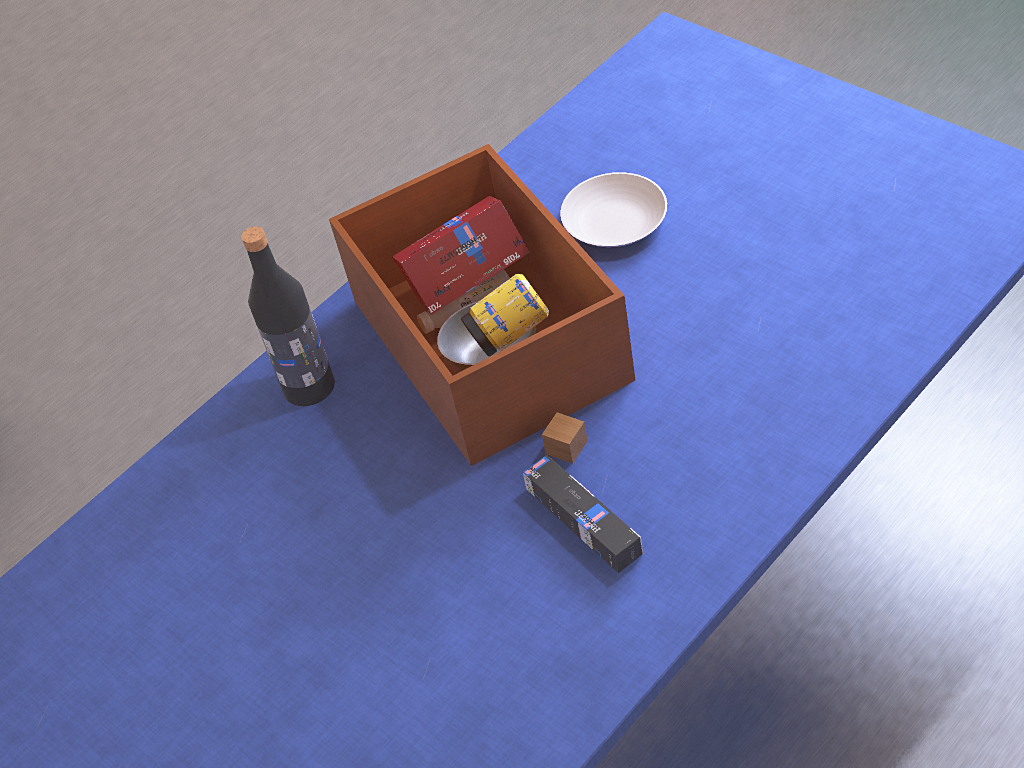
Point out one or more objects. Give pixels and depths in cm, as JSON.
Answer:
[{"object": "jar", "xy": [505, 315], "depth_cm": 207.1}, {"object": "bottle", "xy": [286, 326], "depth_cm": 210.0}]

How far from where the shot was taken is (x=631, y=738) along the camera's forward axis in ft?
8.202

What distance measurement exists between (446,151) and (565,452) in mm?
1583

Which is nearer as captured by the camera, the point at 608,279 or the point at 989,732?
the point at 608,279

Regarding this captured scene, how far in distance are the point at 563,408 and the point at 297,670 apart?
1.644 feet

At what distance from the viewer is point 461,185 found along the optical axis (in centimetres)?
228.8

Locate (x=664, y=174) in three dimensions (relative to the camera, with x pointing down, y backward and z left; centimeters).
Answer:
(-32.5, -243.0, -23.7)

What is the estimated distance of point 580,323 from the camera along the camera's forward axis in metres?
2.030

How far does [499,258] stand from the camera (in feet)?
7.243

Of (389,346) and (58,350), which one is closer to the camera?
(389,346)

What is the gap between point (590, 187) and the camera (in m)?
2.403

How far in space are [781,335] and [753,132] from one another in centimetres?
43.5

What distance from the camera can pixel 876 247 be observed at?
226.3cm

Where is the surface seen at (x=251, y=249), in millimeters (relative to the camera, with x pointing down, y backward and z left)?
(-174, -2022, 336)

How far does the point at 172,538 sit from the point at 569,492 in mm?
541

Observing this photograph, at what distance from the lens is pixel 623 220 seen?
2.370 m

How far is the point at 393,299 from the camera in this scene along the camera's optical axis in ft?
6.868

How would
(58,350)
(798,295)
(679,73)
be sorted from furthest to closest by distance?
(58,350), (679,73), (798,295)
